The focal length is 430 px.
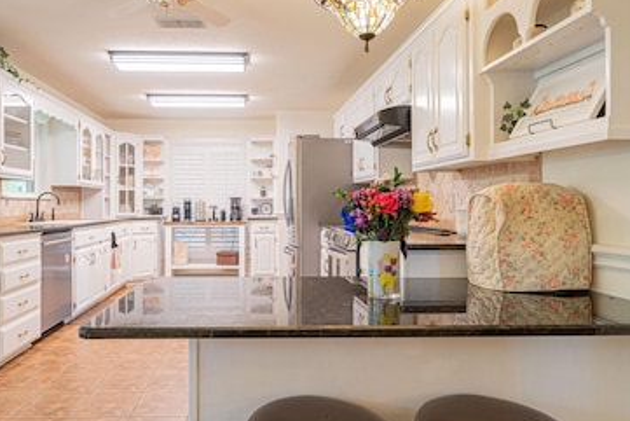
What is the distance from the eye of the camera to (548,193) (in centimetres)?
173

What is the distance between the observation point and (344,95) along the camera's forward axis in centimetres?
525

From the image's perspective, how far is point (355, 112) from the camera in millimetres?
4585

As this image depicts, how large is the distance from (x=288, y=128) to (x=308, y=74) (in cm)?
169

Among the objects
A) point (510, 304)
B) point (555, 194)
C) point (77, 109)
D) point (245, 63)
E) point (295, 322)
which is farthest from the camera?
point (77, 109)

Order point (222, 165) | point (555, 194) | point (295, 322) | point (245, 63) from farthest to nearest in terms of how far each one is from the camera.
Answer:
point (222, 165)
point (245, 63)
point (555, 194)
point (295, 322)

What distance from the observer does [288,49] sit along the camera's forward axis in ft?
11.8

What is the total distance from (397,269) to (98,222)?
408 centimetres

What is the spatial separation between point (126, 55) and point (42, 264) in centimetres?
190

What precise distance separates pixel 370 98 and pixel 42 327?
346 centimetres

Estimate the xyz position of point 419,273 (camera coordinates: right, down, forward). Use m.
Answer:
(0.41, 0.25, 1.79)

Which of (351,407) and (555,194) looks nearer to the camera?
(351,407)

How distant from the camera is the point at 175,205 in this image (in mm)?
6430

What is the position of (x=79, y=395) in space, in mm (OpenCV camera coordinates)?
(-1441, 1115, 2491)

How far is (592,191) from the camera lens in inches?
69.0

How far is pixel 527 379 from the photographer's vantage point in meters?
1.55

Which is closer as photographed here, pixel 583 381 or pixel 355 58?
pixel 583 381

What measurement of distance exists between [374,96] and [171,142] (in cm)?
372

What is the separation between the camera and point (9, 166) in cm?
341

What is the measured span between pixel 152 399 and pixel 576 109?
2573mm

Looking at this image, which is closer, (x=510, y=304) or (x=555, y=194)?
(x=510, y=304)

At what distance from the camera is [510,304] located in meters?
1.45

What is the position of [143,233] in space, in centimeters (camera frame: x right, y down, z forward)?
(-245, 31, 582)
